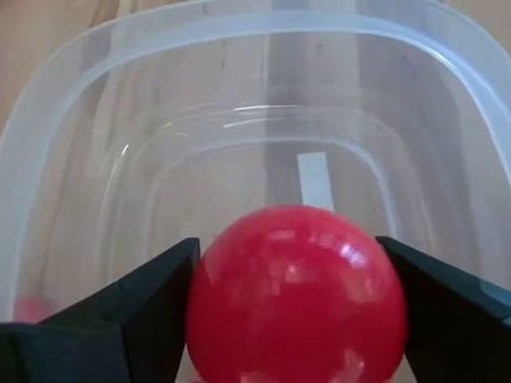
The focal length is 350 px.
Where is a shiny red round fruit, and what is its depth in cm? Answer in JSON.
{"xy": [296, 292], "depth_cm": 7.0}
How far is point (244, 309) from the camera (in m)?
0.071
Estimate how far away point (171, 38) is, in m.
0.184
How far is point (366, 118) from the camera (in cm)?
15.8
